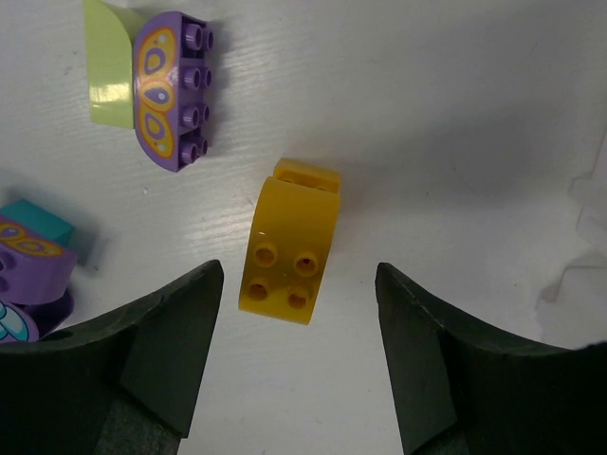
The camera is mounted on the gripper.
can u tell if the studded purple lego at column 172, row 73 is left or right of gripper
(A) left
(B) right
A
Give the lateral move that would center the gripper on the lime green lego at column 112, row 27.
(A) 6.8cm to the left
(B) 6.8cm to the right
A
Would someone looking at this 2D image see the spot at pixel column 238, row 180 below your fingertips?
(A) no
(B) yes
A
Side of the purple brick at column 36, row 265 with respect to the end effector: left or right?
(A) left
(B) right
A
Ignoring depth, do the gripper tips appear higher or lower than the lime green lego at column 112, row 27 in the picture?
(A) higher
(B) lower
B
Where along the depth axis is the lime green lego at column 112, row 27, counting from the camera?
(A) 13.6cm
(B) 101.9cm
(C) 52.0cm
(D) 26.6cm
A
